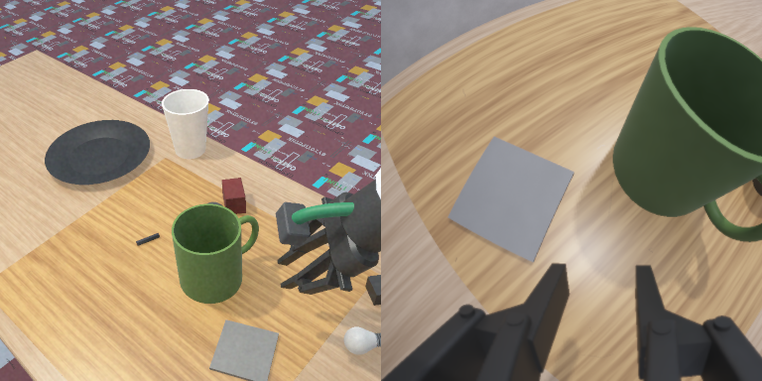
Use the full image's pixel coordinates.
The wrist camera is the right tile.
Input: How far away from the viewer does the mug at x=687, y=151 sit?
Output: It's 102 mm away.
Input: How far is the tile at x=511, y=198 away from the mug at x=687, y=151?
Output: It comes to 121 mm.
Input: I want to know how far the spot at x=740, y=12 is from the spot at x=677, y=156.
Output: approx 468 mm
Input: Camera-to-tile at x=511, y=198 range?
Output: 175 mm.
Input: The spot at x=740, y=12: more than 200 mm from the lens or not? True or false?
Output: true
